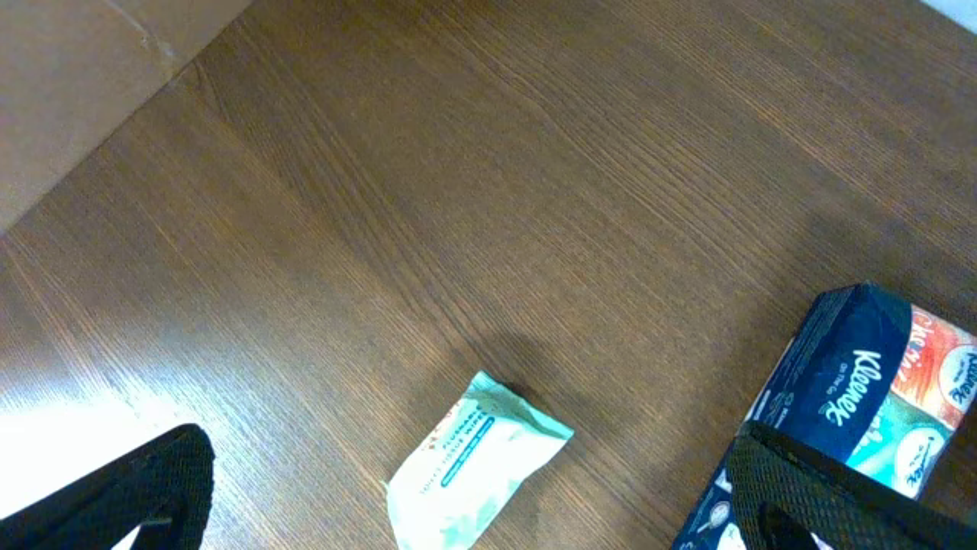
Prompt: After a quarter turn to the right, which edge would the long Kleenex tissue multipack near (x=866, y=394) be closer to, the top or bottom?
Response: bottom

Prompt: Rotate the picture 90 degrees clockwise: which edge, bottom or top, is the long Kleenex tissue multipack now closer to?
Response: bottom

